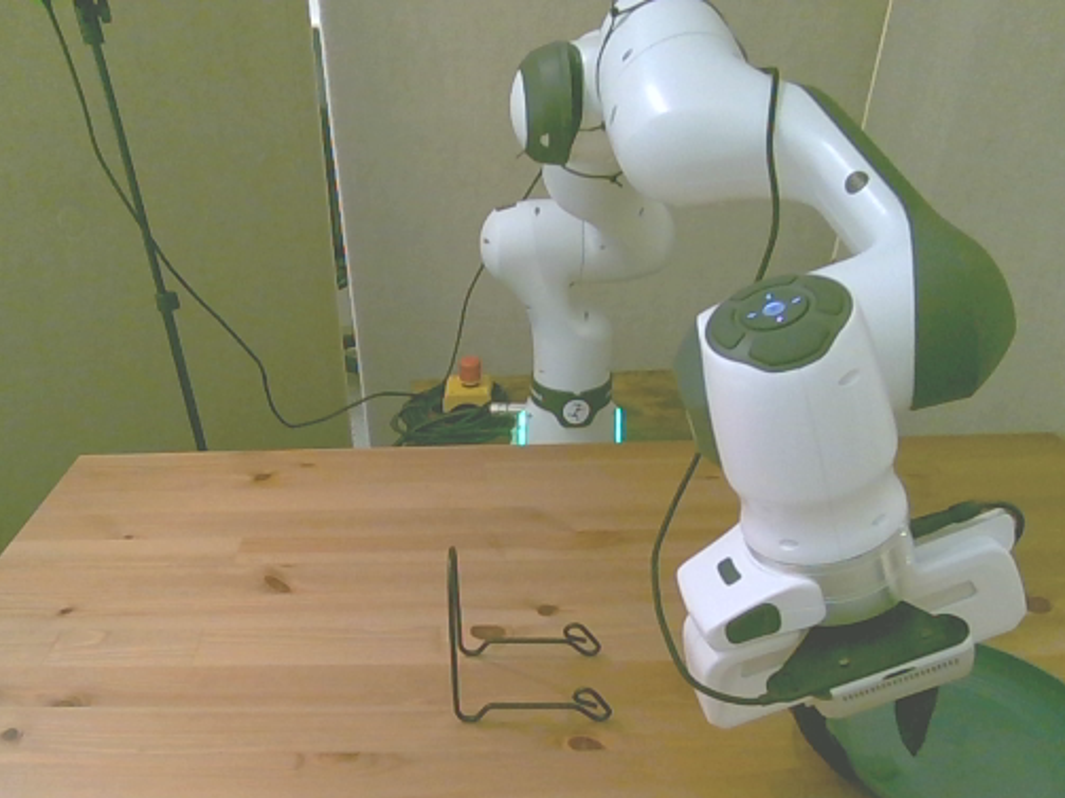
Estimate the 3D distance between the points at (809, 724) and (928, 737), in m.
0.084
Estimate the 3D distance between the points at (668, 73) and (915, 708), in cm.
45.8
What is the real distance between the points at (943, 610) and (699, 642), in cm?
14.0
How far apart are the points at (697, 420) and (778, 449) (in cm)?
7.8
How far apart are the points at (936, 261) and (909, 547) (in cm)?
15.4
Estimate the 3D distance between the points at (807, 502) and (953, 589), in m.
0.137
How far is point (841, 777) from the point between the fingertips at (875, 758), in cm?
3.0
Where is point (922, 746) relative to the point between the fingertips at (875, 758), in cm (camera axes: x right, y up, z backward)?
2.0, 1.5, 2.1
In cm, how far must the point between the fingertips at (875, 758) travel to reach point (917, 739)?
3.5
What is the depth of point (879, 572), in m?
0.433
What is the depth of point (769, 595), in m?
0.451
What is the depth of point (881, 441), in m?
0.398
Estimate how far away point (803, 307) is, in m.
0.390
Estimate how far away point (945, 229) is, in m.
0.454
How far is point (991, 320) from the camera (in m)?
0.436
